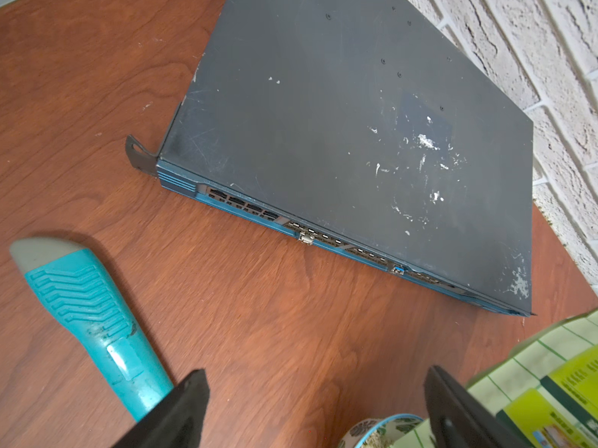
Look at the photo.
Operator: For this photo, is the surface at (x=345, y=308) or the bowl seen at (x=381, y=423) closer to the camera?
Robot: It looks like the bowl seen at (x=381, y=423) is nearer.
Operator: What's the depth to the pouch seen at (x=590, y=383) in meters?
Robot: 0.137 m or so.
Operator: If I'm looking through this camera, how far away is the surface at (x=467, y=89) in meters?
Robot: Somewhere near 0.318 m.
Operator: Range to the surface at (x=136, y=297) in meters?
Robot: Looks like 0.192 m.
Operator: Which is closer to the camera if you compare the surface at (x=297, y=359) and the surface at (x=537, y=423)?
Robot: The surface at (x=537, y=423), I think.
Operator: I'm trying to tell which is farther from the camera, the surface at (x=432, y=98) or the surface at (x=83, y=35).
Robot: The more distant is the surface at (x=432, y=98).
